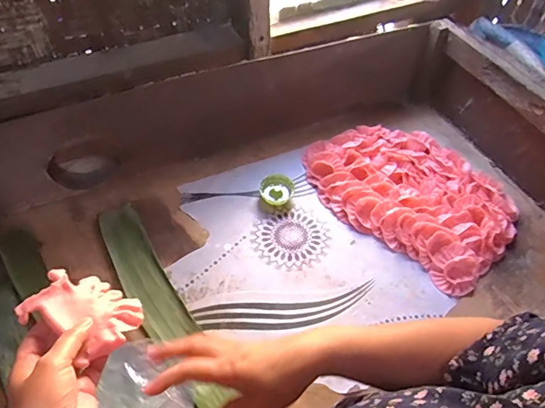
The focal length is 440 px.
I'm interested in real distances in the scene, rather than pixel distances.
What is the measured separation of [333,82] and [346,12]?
14.8 cm

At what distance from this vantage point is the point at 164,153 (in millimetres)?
868

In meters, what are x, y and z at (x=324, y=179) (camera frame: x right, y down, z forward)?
(0.096, -0.045, 0.792)

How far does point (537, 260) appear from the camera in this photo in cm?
70.7

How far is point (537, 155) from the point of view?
2.378 feet

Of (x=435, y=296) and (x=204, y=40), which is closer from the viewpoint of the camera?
(x=435, y=296)

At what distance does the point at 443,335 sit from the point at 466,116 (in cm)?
59.9

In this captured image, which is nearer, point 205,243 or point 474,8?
point 205,243

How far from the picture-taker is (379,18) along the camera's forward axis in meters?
0.997

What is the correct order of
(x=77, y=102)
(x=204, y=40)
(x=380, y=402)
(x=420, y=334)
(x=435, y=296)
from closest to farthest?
(x=380, y=402) < (x=420, y=334) < (x=435, y=296) < (x=77, y=102) < (x=204, y=40)

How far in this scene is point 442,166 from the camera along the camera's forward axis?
809mm

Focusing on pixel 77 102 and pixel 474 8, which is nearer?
pixel 77 102

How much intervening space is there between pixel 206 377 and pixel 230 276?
1.039 ft

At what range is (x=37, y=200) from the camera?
75.0 centimetres

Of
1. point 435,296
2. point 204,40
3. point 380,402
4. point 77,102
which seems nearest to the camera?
point 380,402

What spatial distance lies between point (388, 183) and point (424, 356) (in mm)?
432

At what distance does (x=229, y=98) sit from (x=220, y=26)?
0.149 meters

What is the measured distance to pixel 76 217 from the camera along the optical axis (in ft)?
2.443

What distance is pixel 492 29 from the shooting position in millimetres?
921

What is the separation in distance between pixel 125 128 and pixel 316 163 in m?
0.368

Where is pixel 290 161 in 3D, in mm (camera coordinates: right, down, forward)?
(35, -81, 824)

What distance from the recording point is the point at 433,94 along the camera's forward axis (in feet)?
2.972

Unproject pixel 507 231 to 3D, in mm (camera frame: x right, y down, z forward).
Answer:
(394, 46, 731)
